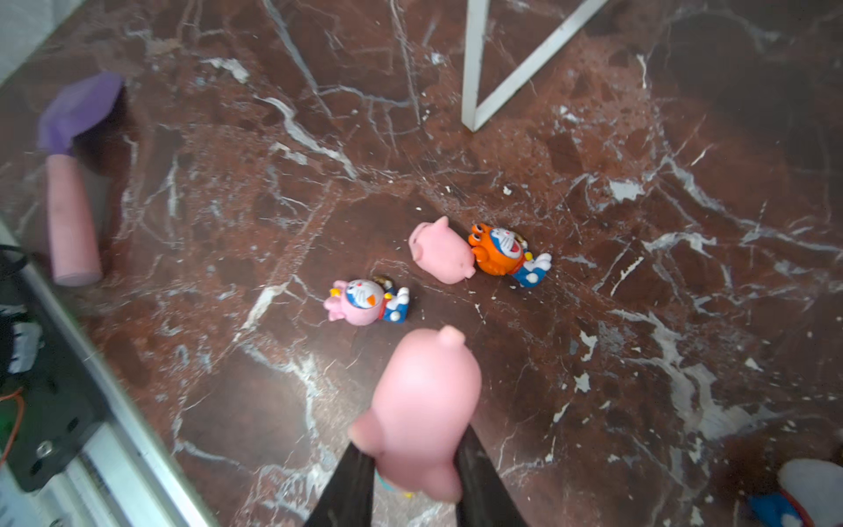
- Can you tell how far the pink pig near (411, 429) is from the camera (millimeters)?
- about 79 mm
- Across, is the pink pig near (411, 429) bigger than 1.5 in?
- no
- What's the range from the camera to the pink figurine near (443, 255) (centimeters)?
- about 18.7 cm
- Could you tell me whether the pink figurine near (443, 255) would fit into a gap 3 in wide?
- yes
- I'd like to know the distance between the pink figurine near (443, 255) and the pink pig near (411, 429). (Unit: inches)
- about 4.7 in
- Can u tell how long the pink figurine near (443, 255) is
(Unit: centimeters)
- about 4.5 cm
